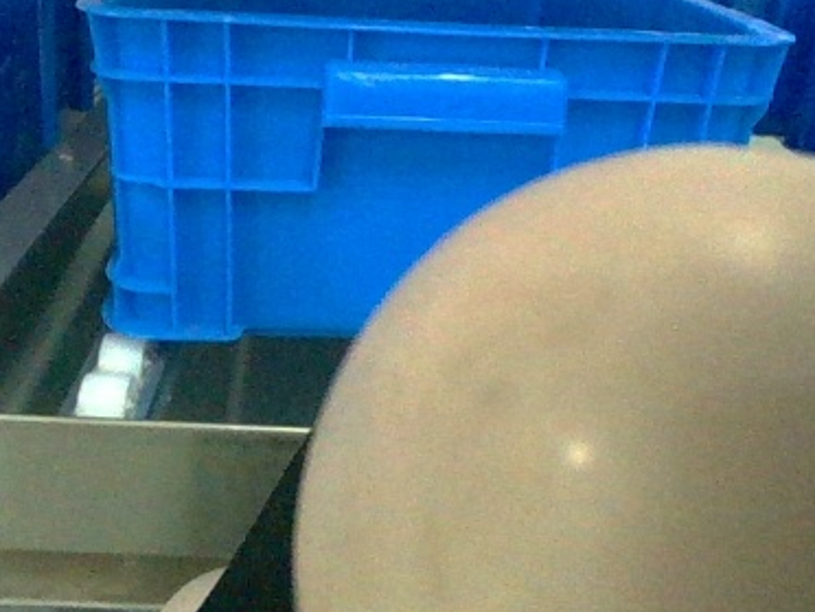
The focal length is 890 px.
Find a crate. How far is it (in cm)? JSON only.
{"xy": [327, 97], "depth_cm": 37.5}
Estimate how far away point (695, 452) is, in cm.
6.3
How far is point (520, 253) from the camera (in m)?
0.08
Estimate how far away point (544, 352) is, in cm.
7.0
